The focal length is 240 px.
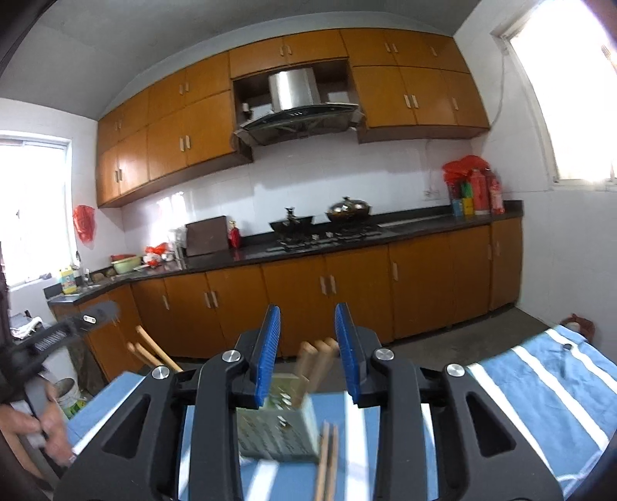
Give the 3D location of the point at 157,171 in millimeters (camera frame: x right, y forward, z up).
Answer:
(-1220, 1571, 637)

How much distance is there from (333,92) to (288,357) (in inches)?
85.95

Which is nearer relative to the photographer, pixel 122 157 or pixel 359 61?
pixel 359 61

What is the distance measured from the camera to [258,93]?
1.73 meters

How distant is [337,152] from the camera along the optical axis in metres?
1.85

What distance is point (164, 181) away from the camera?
5.662 ft

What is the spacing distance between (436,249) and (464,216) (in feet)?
1.84

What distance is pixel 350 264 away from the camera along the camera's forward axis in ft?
4.58

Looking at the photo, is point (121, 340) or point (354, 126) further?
point (354, 126)

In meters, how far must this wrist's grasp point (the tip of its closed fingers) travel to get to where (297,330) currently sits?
1.44

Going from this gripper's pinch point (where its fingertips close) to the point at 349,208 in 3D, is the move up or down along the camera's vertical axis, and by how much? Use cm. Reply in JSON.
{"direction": "up", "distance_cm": 31.4}

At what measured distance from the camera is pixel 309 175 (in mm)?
1891

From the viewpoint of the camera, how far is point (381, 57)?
4.395ft

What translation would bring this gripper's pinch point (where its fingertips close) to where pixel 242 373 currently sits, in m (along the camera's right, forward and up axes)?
(-0.026, -0.051, -0.010)

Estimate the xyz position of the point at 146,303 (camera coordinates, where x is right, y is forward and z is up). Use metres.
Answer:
(-1.275, 1.532, -0.419)

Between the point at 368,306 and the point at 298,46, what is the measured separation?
201.0cm

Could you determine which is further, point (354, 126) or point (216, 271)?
point (354, 126)

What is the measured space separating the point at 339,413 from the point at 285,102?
180.2 cm

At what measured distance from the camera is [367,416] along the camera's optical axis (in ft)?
1.09

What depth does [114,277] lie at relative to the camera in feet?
5.33

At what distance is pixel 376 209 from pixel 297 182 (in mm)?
686

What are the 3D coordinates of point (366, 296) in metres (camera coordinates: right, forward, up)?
(0.361, 1.423, -0.285)

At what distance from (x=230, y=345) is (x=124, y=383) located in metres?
1.15

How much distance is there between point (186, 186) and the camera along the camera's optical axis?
196.7 centimetres

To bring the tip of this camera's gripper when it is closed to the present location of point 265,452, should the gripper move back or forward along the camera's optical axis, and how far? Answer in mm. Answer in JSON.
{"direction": "forward", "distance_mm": 131}
